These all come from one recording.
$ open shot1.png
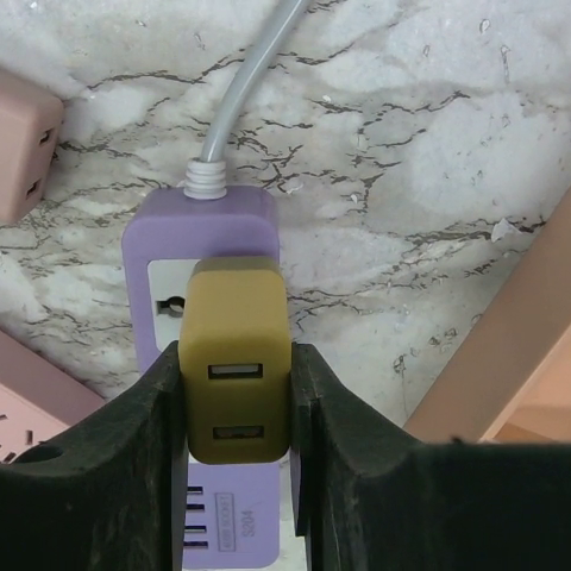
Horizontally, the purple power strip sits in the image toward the left.
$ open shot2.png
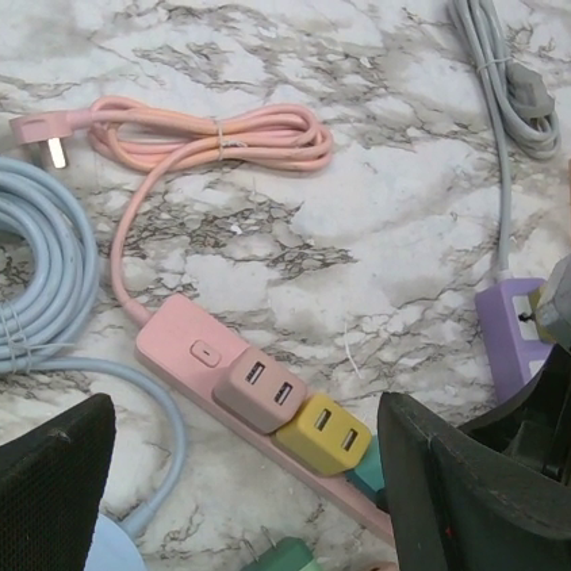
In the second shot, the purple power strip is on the right.
